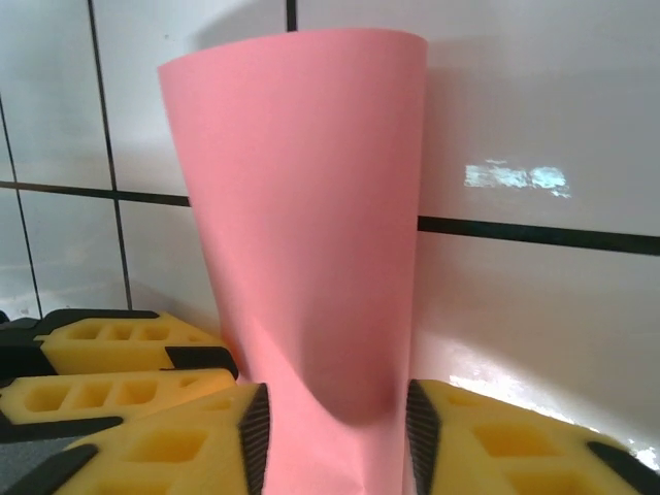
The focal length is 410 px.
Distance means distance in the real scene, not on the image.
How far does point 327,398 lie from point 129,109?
0.440 ft

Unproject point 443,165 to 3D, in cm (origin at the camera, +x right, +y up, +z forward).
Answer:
(2.8, 2.1, 9.9)

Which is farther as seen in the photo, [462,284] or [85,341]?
[85,341]

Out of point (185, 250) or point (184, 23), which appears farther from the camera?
point (185, 250)

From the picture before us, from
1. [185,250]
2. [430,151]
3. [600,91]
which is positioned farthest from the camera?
[185,250]

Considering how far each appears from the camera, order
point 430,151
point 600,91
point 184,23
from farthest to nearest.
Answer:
point 184,23
point 430,151
point 600,91

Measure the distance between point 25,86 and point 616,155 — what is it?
24.9 centimetres

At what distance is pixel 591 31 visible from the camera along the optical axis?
0.08 meters

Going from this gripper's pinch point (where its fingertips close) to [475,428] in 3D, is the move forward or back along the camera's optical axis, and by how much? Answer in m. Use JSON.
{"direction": "back", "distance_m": 0.024}

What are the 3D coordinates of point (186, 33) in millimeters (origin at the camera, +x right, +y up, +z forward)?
(-48, 73, 135)

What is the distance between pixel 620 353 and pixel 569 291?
0.02 metres

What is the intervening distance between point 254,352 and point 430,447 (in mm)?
64

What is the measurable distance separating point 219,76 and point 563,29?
69mm

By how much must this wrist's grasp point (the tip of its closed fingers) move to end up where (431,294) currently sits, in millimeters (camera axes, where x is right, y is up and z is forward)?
(25, 23, 15)

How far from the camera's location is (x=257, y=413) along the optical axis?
0.279 ft

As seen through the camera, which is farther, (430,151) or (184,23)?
(184,23)

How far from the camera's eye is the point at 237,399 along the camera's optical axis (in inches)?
3.14

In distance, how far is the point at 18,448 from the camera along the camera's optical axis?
0.10 metres

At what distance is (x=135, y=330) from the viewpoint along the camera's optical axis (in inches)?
5.87

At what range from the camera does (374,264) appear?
0.303 ft

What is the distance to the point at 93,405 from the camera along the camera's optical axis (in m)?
0.12

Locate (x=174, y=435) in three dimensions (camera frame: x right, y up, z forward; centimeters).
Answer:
(-2.7, -3.2, 7.1)

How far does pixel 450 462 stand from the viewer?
6.5 cm

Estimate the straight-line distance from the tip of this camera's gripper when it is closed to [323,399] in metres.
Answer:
0.01

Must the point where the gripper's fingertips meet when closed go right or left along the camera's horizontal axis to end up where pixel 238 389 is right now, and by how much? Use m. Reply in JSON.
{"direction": "left", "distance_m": 0.021}

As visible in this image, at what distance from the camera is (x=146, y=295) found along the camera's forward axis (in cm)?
18.1
